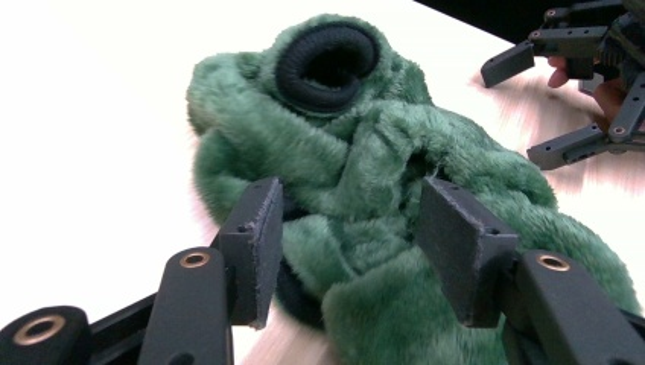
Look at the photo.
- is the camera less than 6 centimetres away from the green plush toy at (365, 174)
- no
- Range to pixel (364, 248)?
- 14.7 centimetres
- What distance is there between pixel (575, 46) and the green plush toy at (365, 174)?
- 21.9 centimetres
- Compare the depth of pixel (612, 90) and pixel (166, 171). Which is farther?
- pixel (612, 90)
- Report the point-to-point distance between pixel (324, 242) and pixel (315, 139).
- 4.7 centimetres
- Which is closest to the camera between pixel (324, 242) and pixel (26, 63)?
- pixel (324, 242)
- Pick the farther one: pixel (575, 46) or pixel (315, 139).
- pixel (575, 46)
